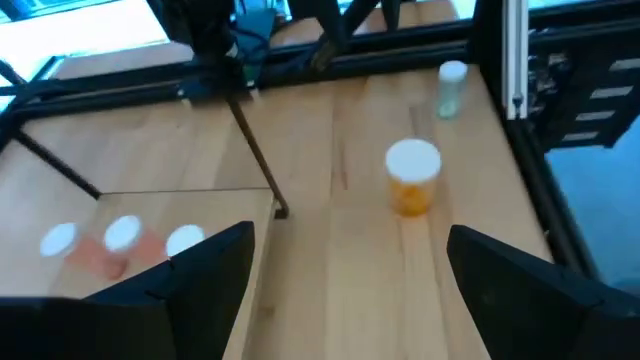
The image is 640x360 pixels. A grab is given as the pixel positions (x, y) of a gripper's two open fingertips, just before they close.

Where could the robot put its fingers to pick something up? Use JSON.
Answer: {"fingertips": [[375, 177], [450, 182]]}

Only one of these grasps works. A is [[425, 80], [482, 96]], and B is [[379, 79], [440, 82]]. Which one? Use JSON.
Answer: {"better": "A", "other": "finger_hits_object"}

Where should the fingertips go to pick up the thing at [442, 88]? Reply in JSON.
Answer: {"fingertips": [[436, 74], [465, 110]]}

